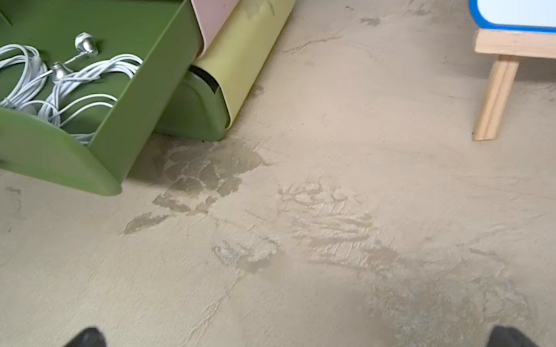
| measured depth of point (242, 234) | 29.8 cm |
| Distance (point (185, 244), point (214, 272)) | 3.3 cm |
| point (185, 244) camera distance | 30.0 cm |
